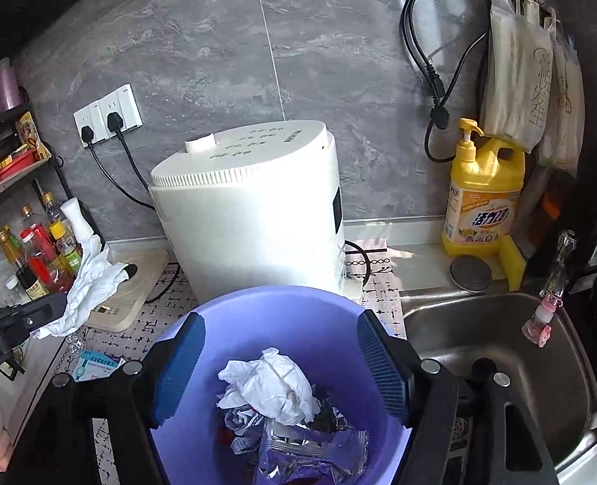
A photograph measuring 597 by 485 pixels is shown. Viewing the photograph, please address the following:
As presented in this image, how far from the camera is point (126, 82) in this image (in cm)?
34.9

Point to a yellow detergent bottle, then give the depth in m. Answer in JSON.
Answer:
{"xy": [483, 202], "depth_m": 0.353}

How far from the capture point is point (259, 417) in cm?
19.8

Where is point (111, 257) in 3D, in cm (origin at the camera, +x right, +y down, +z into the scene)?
(-47.6, 3.8, 56.6)

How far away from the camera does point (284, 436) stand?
17.6cm

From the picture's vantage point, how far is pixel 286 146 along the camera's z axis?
0.777 ft

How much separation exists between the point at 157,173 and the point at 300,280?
187 millimetres

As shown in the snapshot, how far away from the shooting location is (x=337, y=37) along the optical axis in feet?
1.014

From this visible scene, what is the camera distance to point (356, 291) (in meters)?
0.371

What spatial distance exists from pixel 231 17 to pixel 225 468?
57.9 cm

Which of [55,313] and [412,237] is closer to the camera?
[55,313]

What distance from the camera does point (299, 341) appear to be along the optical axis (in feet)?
0.763

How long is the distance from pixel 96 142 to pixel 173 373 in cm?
55.8

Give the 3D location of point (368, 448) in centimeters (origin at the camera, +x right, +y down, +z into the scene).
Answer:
(5.8, 16.1, 16.0)

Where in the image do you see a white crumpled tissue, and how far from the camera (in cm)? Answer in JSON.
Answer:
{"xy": [271, 385], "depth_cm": 19.2}

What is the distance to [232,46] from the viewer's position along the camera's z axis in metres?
0.324

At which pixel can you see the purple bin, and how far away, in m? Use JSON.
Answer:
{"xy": [210, 459], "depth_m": 0.182}

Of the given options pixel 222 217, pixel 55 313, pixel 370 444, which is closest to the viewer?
pixel 55 313

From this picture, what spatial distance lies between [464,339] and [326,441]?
367mm

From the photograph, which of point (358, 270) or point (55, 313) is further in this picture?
point (358, 270)
